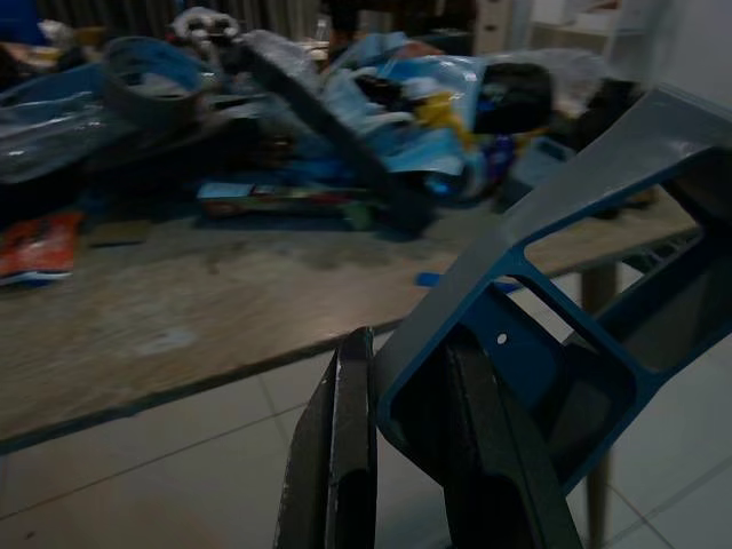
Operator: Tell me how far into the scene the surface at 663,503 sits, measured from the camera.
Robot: 37.3 in
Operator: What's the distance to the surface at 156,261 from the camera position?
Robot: 13.9 in
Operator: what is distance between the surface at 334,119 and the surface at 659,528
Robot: 39.9 in
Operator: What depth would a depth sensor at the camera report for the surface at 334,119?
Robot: 14.8 in
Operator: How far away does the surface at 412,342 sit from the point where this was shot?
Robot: 3.5 in
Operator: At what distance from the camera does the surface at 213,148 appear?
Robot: 14.8 in
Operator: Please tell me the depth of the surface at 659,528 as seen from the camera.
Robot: 35.7 in
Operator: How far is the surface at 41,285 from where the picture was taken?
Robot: 12.9 in
